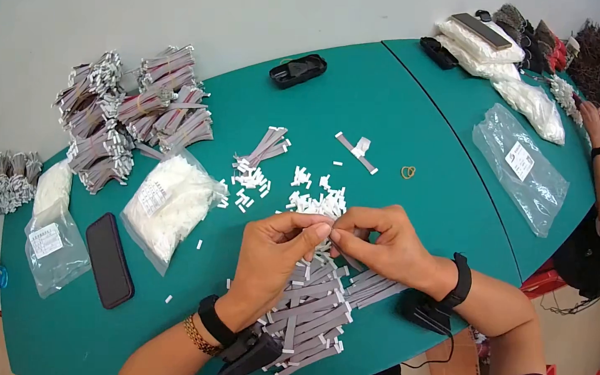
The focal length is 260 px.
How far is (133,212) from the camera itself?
33.7cm

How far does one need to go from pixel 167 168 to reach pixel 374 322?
1.250 ft

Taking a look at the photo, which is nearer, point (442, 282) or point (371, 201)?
point (442, 282)

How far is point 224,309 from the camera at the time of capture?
22.1 cm

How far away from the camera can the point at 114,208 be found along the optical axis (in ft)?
1.209

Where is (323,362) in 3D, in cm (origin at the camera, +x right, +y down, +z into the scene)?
(3.3, 21.8, 26.6)

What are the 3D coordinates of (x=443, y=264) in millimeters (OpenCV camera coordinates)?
(161, 84, 243)

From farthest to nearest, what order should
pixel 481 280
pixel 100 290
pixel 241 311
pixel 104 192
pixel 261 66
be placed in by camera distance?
pixel 261 66, pixel 104 192, pixel 100 290, pixel 481 280, pixel 241 311

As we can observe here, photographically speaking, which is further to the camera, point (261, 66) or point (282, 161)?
point (261, 66)

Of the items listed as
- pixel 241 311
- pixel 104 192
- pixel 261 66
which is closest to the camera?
pixel 241 311

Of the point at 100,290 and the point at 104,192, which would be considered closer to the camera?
the point at 100,290

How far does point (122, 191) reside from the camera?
0.384 metres

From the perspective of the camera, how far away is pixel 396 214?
23.8 centimetres

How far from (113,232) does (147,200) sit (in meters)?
0.105

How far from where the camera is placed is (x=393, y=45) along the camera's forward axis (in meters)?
0.526

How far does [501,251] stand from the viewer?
0.309 metres

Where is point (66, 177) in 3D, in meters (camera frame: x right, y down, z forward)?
(-0.516, -0.030, 0.390)

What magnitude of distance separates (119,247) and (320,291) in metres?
0.327

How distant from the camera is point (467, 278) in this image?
9.33 inches

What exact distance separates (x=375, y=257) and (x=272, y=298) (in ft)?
0.353

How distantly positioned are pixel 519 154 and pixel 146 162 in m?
0.739

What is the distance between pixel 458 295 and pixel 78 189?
2.262 feet

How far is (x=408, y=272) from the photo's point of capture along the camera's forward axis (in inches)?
9.06
